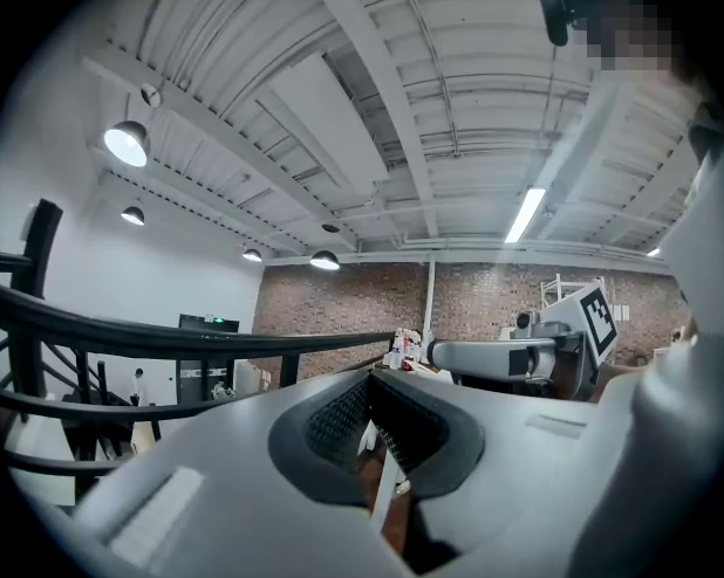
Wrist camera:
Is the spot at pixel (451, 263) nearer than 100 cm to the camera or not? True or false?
false

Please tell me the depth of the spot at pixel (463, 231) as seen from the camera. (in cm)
316

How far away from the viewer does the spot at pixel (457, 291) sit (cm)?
317

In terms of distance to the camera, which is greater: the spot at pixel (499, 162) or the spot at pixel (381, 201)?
spot at pixel (381, 201)

